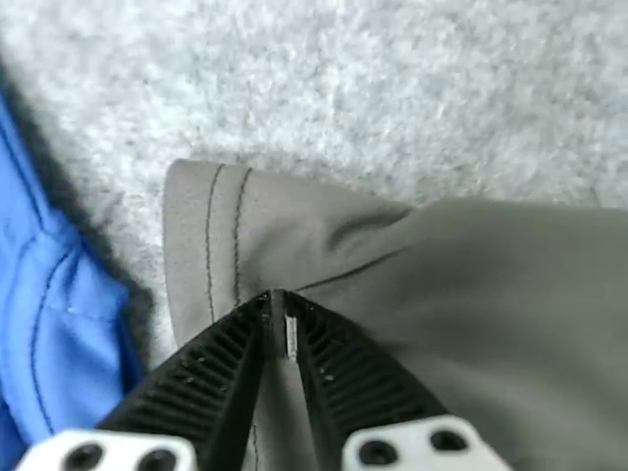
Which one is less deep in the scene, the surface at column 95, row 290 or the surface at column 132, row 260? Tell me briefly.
That would be the surface at column 95, row 290.

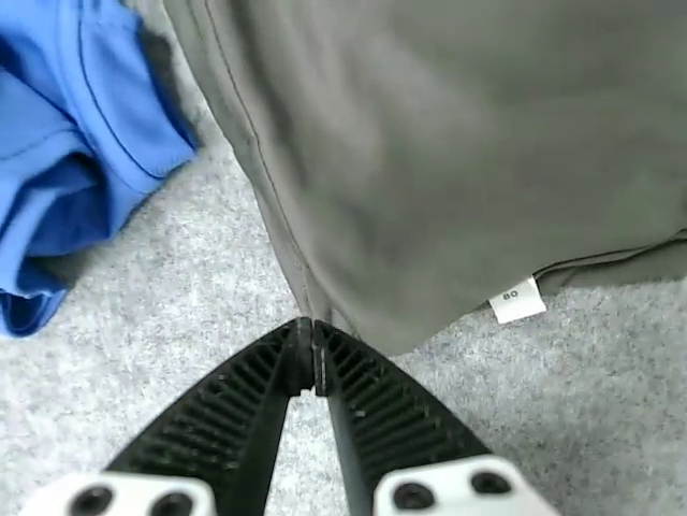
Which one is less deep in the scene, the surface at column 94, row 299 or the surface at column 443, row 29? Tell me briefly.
That would be the surface at column 443, row 29.

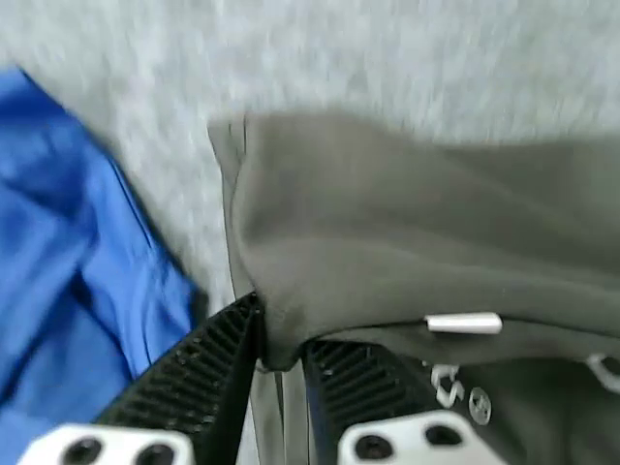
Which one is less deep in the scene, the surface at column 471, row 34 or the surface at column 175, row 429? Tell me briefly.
That would be the surface at column 175, row 429.

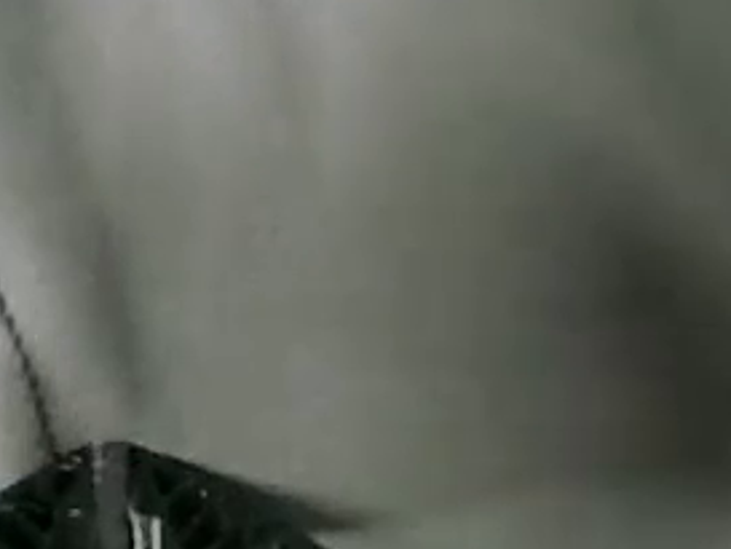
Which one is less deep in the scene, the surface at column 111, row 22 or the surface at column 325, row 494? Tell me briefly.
That would be the surface at column 111, row 22.

